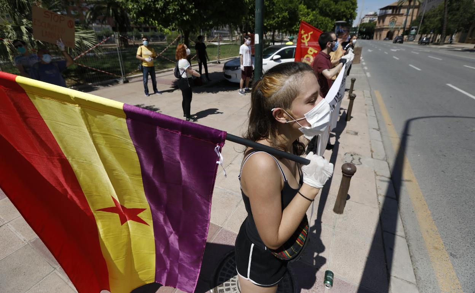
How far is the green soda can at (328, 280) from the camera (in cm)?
224.4
